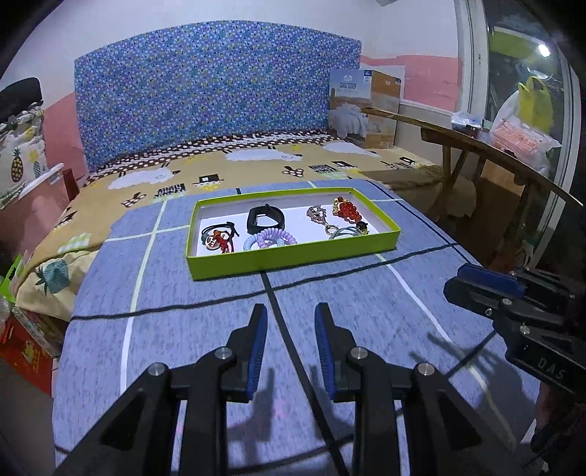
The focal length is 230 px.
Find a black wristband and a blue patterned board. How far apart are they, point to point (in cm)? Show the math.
Black wristband: at (271, 212), depth ≈ 34.8 cm
Blue patterned board: at (159, 88), depth ≈ 87.8 cm
Gap in the image plane ≈ 113.9 cm
Depth gap = 87.8 − 34.8 = 53.0 cm
Straight-line distance = √(gap in the image plane² + depth gap²) = √(113.9² + 53.0²) = 125.6 cm
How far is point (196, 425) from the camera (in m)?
0.043
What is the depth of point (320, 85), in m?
1.240
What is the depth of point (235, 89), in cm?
107.7
